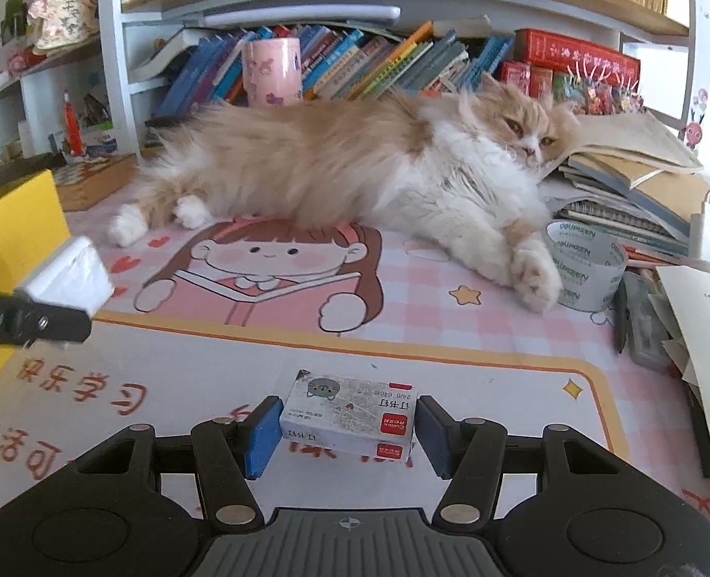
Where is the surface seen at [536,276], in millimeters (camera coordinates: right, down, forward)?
(132, -10, 256)

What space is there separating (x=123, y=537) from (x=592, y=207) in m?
0.401

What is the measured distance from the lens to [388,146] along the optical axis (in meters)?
0.346

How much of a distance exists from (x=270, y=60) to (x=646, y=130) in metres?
0.506

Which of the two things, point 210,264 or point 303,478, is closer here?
point 303,478

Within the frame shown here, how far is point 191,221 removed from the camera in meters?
0.373

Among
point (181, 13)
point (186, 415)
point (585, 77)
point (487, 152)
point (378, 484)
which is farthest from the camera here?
point (181, 13)

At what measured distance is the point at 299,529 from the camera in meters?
0.049

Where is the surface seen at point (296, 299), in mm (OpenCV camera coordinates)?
(-43, 8, 276)

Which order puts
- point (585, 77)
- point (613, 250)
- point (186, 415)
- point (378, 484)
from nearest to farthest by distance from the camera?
point (378, 484) → point (186, 415) → point (613, 250) → point (585, 77)

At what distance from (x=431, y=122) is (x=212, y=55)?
16.88 inches

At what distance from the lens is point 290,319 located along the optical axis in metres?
0.258

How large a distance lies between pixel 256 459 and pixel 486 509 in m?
0.065

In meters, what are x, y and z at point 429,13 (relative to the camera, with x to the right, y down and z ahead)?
(0.125, -0.461, 0.507)

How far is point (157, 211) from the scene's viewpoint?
0.380 metres

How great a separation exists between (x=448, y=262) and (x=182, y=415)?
9.38 inches

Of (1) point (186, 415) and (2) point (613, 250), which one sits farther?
(2) point (613, 250)

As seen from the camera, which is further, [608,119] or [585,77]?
[585,77]

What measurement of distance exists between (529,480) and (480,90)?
0.371 m

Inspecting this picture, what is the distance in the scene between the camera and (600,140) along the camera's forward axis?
32.1cm

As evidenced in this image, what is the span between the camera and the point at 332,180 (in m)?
0.348

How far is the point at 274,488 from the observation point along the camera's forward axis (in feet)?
0.513

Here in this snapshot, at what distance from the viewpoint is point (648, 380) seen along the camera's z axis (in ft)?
0.664
